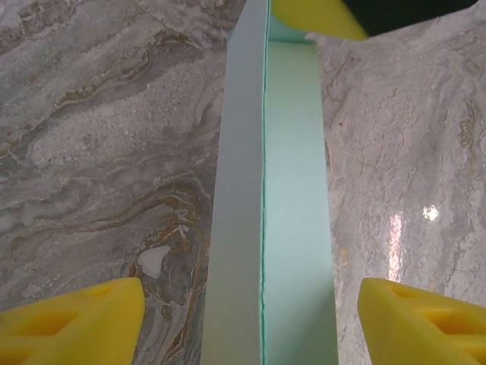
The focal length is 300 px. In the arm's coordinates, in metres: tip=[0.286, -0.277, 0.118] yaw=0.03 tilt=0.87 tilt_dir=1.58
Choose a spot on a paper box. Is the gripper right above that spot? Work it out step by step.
Paper box: pixel (273, 190)
Where the gripper would land: (248, 306)
Error right in the image ≈ 0.009 m
Error up in the image ≈ 0.035 m
Image right, in the arm's axes = (cos(yaw), sin(yaw)) = (cos(0.03), sin(0.03)) = (1.000, 0.030)
Image up, in the arm's axes = (-sin(yaw), cos(yaw)) = (-0.030, 1.000)
Move = error right * image right + error up * image up = 0.009 * (1.000, 0.030) + 0.035 * (-0.030, 1.000) = (0.008, 0.035) m
Goal = tip + move = (0.286, -0.277) + (0.008, 0.035) = (0.294, -0.242) m
Length of the move = sqrt(0.008^2 + 0.035^2) = 0.036 m
Lined up (within 0.02 m)? 0.036 >= 0.02, so no
